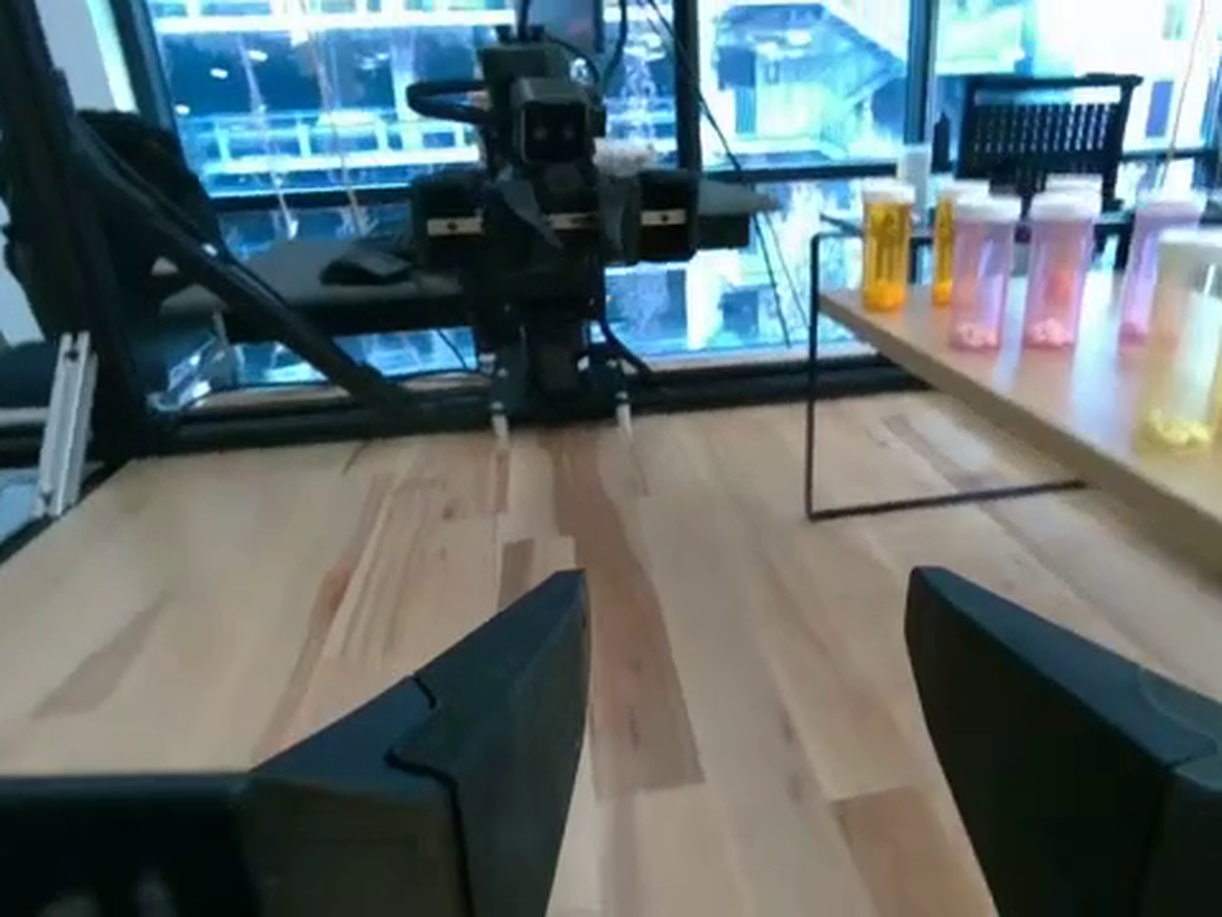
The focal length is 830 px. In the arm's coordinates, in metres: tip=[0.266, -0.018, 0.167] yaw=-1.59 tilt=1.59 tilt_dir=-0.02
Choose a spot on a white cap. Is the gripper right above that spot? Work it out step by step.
White cap: pixel (1218, 245)
Going straight down, the gripper lands: below the picture
Gap right in the picture: about 0.135 m
Gap up in the picture: about 0.134 m
Picture right, in the arm's axes = (cos(yaw), sin(yaw)) = (cos(-1.59), sin(-1.59)) = (-0.019, -1.000)
Picture up, in the arm's axes = (-sin(yaw), cos(yaw)) = (1.000, -0.019)
Move = gap right * picture right + gap up * picture up = 0.135 * (-0.019, -1.000) + 0.134 * (1.000, -0.019) = (0.131, -0.138) m
New position = tip + move = (0.266, -0.018) + (0.131, -0.138) = (0.397, -0.156) m
Length of the move = sqrt(0.131^2 + (-0.138)^2) = 0.190 m
Lined up (within 0.02 m)? 0.190 >= 0.02, so no
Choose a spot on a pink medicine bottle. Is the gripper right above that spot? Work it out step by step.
Pink medicine bottle: pixel (1065, 212)
Going straight down, the gripper lands: below the picture
Gap right in the picture: about 0.143 m
Gap up in the picture: about 0.248 m
Picture right, in the arm's axes = (cos(yaw), sin(yaw)) = (cos(-1.59), sin(-1.59)) = (-0.019, -1.000)
Picture up, in the arm's axes = (-sin(yaw), cos(yaw)) = (1.000, -0.019)
Move = gap right * picture right + gap up * picture up = 0.143 * (-0.019, -1.000) + 0.248 * (1.000, -0.019) = (0.245, -0.148) m
New position = tip + move = (0.266, -0.018) + (0.245, -0.148) = (0.511, -0.166) m
Length of the move = sqrt(0.245^2 + (-0.148)^2) = 0.286 m
Lined up (within 0.02 m)? 0.286 >= 0.02, so no
